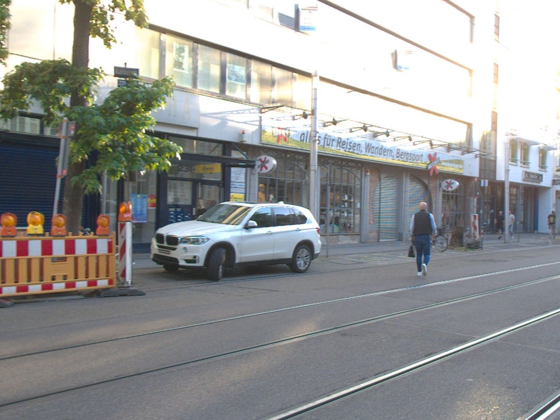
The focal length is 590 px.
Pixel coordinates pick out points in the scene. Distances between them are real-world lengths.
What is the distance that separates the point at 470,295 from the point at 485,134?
28523 mm

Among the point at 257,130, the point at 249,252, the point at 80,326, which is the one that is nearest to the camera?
the point at 80,326

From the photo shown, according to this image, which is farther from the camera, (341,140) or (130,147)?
(341,140)

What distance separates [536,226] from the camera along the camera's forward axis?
4686 centimetres

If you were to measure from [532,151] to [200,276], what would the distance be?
121 ft

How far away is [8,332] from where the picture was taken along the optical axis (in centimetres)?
784

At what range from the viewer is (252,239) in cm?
1421

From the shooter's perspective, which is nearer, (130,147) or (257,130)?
(130,147)

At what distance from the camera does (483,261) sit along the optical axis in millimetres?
21002

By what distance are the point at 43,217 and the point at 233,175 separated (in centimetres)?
707

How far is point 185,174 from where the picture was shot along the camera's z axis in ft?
72.7

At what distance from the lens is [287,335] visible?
763 cm

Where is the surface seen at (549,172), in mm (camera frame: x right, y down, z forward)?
(21583, -2863, 46329)

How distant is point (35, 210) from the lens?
1598 centimetres

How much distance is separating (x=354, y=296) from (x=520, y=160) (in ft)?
113

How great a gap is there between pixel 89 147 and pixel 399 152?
63.9 ft

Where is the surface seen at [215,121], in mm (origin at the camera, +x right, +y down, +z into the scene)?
(-2143, -2826, 19826)

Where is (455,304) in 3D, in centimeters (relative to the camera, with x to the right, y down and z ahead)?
(317, 162, 1053)

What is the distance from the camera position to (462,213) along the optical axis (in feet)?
116

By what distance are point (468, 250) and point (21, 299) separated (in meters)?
20.2

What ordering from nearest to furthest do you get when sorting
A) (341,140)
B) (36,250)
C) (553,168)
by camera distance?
(36,250), (341,140), (553,168)

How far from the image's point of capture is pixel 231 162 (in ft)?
62.4
